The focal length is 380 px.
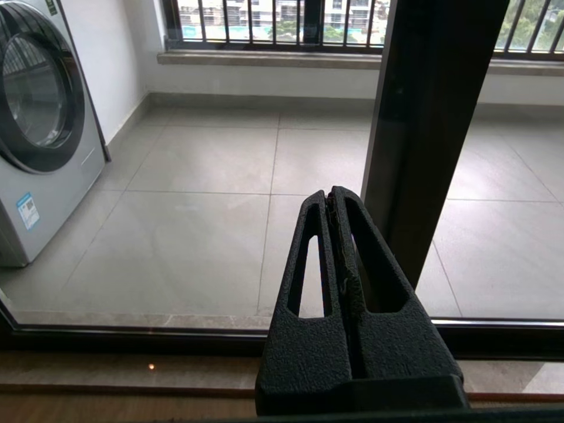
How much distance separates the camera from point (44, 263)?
1.20 metres

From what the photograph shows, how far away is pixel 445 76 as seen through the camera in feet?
1.68

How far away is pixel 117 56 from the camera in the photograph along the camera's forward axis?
5.451ft

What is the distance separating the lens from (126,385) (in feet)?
2.90

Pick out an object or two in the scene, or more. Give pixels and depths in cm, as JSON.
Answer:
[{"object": "floor track", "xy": [127, 338], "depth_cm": 92.4}]

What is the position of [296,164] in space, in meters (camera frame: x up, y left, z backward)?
(0.194, -0.065, -1.551)

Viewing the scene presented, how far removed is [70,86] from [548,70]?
7.151 feet

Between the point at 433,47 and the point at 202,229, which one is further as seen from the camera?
the point at 202,229

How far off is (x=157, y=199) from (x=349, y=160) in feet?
2.58

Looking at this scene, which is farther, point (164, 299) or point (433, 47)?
point (164, 299)

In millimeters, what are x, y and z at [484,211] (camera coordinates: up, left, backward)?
(-1, -761, -1372)

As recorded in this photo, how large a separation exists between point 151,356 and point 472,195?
1243 mm

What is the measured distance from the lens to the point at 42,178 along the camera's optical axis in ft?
3.77

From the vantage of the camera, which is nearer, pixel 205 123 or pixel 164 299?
pixel 164 299

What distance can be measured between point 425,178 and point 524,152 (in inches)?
52.44

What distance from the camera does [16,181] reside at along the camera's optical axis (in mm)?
1050

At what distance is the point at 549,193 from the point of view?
1.44m

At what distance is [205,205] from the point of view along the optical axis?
137.7 centimetres
